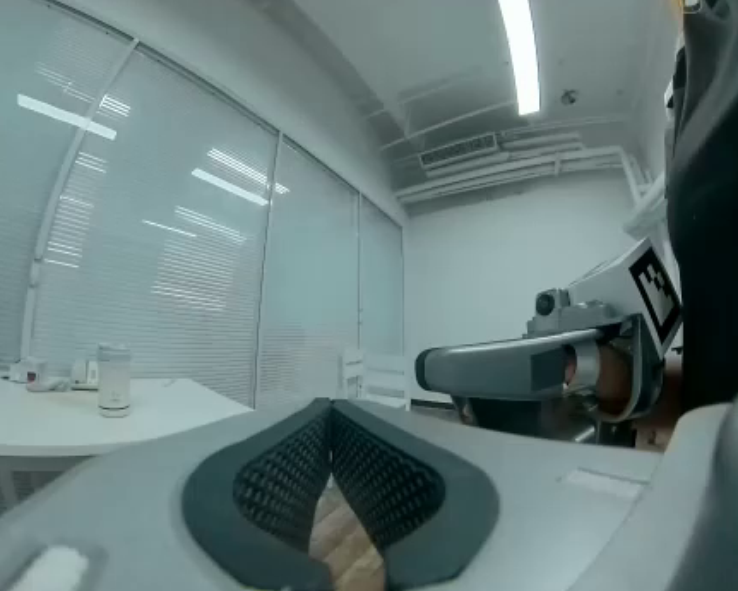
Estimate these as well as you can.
Report the depth value at the small bottle seen at 113,376. (Unit: metres) Tell me briefly.
=> Roughly 0.43 m from the viewpoint.
Is the spot at pixel 423,377 more distant from the camera than 0.39 m? Yes or no?
=> no
Tell me how far into the scene the spot at pixel 432,264 sits, measured from the camera. (Unit: metres) Tell me briefly.
=> I'd say 3.21 m.
The spot at pixel 161,252 or the spot at pixel 274,149, farther from camera? Tell me briefly.
=> The spot at pixel 274,149 sits farther back.
How far away from the viewer does the spot at pixel 221,158 sit, in metres? Tell me briefly.
=> 1.17 m, roughly.
